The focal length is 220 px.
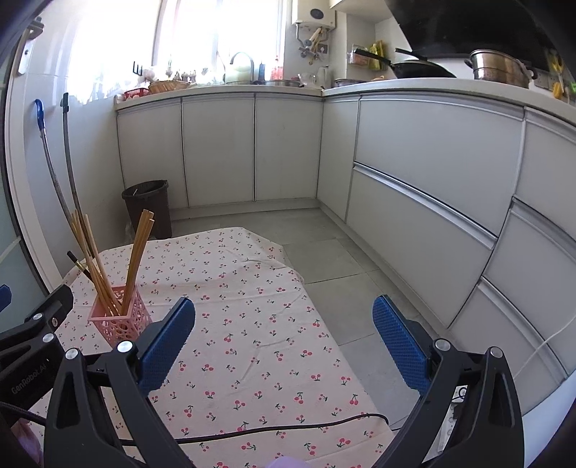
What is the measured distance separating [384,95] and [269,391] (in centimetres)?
93.6

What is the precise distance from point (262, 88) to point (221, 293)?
1086 millimetres

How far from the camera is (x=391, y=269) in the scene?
31.14 inches

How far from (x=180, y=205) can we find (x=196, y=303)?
3.241 feet

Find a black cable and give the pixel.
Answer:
[287,427]

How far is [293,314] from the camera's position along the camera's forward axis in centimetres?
38.1

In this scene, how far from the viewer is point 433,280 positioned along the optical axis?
57.6cm

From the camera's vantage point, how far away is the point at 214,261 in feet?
1.625

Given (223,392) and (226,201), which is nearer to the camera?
(223,392)

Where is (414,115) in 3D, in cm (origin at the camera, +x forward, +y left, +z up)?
(54.3, -41.8, 39.2)

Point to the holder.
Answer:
(120,320)

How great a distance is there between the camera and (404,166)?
2.139 ft

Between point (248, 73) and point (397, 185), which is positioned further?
point (248, 73)

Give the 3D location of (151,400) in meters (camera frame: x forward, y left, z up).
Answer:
(0.206, 0.186, -0.228)

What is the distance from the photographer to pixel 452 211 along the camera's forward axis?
0.481 meters

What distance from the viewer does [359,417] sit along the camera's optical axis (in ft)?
0.683

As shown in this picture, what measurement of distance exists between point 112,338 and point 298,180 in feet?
4.141

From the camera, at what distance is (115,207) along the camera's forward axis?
922 mm

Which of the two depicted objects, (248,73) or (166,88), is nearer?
(166,88)
